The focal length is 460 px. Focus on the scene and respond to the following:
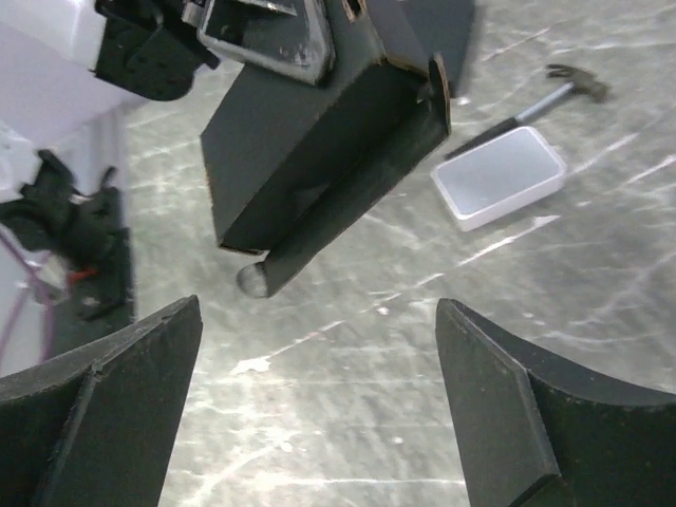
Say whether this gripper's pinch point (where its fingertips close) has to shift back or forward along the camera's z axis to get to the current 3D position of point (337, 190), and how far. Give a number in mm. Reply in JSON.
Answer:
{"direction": "forward", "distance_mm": 52}

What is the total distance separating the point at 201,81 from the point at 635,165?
0.597 m

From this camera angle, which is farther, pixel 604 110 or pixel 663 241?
pixel 604 110

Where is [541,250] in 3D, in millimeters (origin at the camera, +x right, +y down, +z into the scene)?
(176, -2, 397)

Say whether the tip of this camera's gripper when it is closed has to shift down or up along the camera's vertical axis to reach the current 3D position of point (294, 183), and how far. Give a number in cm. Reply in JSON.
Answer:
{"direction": "up", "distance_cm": 4.9}

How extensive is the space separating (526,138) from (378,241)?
0.557 ft

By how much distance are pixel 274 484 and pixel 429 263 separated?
231 millimetres

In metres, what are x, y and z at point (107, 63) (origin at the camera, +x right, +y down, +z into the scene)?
(-0.160, -0.131, 0.313)

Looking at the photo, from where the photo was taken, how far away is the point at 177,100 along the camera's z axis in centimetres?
70.3

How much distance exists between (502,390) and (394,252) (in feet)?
1.162

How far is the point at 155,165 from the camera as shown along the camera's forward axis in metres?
0.640

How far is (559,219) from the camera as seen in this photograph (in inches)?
15.96

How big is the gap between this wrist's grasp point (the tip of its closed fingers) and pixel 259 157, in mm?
91

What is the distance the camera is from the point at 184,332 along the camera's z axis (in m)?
0.134

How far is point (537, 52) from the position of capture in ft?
1.676

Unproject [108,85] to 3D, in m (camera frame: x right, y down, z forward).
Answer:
(-0.365, -0.267, 0.719)

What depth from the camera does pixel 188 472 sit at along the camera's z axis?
1.314 ft

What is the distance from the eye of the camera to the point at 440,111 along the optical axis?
158mm

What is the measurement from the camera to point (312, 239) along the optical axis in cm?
21.0

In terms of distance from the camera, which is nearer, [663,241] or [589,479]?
[589,479]

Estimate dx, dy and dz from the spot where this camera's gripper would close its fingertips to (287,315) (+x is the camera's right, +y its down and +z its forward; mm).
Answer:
(-43, 42, 298)

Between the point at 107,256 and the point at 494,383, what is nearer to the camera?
the point at 494,383

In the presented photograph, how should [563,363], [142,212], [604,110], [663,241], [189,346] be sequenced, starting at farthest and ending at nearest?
[142,212] > [604,110] > [663,241] > [189,346] > [563,363]

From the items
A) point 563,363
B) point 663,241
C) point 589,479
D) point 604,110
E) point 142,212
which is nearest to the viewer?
point 589,479

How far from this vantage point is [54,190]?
47.5 centimetres

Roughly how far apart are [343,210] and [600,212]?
30.2cm

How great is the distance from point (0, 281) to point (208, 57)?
20.15 inches
